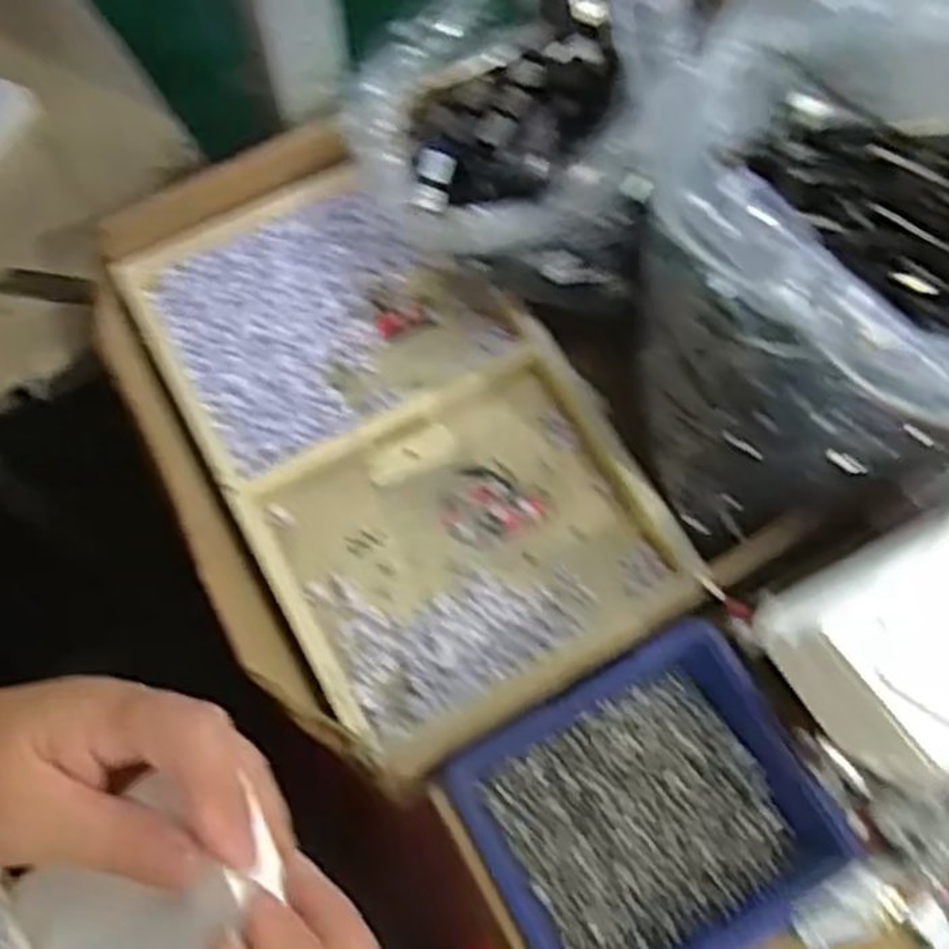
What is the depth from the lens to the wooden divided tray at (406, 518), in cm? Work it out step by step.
Opposite edges: (221, 220), (528, 707)
Real size parallel to the image plane ≈ 31.2 cm
Apparent size = √((528 − 221)² + (707 − 220)²) = 576 px
Focal length ≈ 980 px
Depth = focal length × real size / apparent size = 980 × 31.2 / 576 = 53.1 cm
